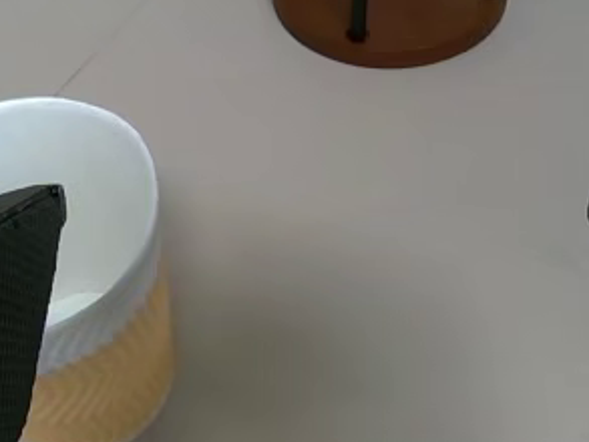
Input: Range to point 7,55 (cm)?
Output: 33.8cm
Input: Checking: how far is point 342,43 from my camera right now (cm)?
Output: 32.6cm
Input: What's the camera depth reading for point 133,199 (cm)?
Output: 18.5cm
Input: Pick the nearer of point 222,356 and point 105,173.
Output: point 105,173
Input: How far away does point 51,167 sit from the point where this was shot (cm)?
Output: 20.1cm
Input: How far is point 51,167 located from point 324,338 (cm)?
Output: 10.3cm
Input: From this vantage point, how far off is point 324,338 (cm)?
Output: 25.4cm
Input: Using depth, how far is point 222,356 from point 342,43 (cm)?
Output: 14.4cm
